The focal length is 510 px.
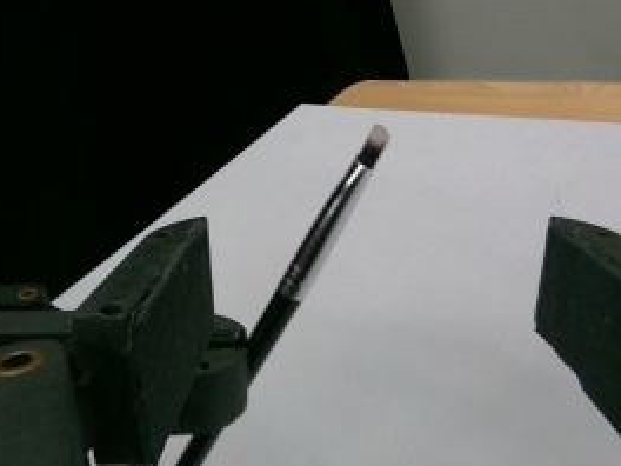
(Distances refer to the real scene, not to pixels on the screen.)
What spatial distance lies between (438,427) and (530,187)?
189 millimetres

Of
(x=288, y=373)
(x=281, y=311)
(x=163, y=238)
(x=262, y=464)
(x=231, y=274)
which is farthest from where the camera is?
(x=231, y=274)

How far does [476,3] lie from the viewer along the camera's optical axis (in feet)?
4.79

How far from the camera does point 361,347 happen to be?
30.3cm

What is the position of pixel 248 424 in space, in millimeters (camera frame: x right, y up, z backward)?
(-35, -108, -291)

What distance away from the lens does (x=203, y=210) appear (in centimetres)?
50.8

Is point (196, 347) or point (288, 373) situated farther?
point (288, 373)

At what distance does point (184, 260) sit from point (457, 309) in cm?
23.7

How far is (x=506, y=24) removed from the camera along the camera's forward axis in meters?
1.44

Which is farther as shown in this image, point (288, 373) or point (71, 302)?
point (71, 302)

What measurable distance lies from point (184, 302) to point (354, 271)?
0.892ft

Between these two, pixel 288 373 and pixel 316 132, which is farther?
pixel 316 132

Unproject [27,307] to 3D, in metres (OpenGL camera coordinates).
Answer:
(-0.083, -0.022, -0.154)

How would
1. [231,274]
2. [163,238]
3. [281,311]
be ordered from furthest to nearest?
[231,274] > [281,311] > [163,238]

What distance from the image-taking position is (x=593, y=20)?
128.1 centimetres

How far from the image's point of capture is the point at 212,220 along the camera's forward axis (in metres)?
0.49

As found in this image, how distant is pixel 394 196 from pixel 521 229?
0.361 ft

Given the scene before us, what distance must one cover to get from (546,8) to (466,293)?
4.376 ft

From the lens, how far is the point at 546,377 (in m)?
0.24

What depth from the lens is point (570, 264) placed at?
0.09m

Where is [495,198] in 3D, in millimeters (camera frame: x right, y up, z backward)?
(131, 24, -358)

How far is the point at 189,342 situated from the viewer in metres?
0.09

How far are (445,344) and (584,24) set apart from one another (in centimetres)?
135.7
